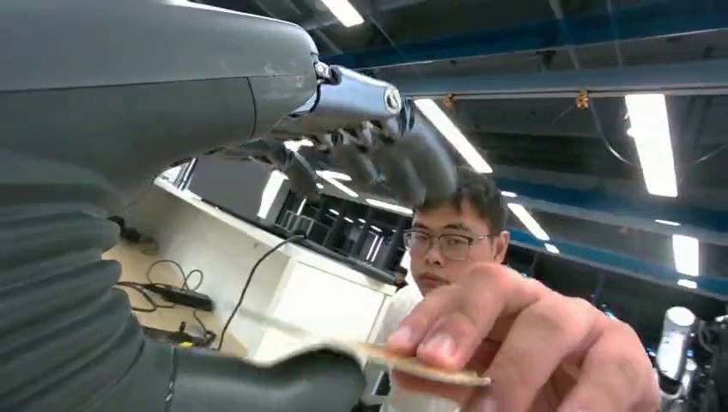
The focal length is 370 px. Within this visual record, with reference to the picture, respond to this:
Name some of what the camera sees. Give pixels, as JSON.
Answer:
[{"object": "card", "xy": [412, 365]}]

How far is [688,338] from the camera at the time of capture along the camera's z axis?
1479mm
